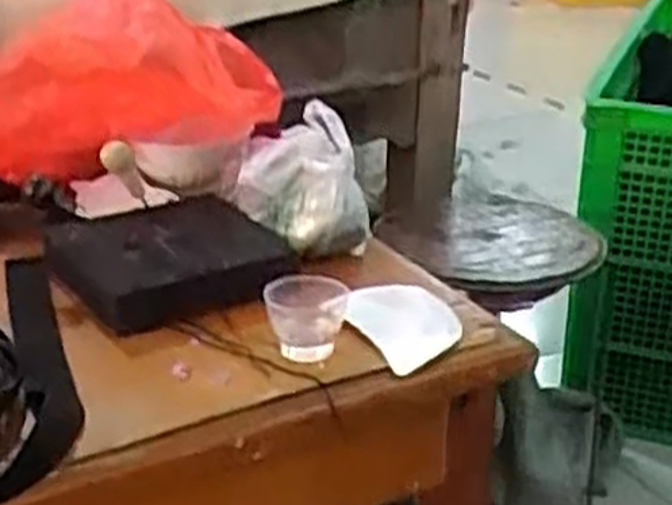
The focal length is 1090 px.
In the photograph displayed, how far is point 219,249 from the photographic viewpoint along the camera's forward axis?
0.831 m

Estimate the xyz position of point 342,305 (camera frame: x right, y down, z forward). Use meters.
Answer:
(0.005, 0.036, 0.739)

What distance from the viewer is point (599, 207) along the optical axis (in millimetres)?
1577

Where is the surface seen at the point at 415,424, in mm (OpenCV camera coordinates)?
(51, 110, 687)

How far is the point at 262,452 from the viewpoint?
0.671 metres

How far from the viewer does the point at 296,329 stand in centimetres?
73.6

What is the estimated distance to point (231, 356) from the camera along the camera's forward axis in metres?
0.727

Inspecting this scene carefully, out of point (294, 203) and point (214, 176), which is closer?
point (294, 203)

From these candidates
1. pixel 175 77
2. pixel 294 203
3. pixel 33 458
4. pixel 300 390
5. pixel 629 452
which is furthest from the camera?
pixel 629 452

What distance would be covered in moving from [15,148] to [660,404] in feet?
3.519

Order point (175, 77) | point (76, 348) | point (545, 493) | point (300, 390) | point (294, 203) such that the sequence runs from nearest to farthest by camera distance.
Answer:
point (300, 390), point (76, 348), point (294, 203), point (175, 77), point (545, 493)

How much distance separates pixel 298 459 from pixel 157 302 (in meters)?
0.181

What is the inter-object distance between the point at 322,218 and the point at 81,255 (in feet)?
0.610

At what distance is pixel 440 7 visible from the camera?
1.432 m

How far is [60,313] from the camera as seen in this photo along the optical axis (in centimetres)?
79.8

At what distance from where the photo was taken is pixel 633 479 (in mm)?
1555

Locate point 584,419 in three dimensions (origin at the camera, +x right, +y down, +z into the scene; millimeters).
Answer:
(348, 233, 1496)

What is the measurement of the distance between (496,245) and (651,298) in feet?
1.347

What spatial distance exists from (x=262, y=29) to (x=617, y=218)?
1.841 ft

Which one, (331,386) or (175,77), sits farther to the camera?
(175,77)

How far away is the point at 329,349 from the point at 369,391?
1.53 inches

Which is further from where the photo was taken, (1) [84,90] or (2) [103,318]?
(1) [84,90]

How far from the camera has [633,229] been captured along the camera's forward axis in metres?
1.518
